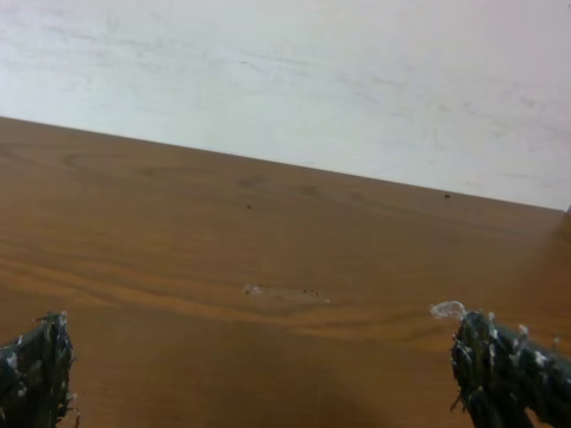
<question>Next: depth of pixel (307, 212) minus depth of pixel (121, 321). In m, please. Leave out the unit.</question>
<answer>0.217</answer>
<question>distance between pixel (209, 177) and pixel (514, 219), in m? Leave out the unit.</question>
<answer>0.475</answer>
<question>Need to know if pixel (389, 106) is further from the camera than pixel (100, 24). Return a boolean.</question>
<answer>True</answer>
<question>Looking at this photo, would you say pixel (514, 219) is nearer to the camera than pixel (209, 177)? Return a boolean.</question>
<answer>False</answer>
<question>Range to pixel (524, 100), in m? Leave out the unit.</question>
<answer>0.590</answer>
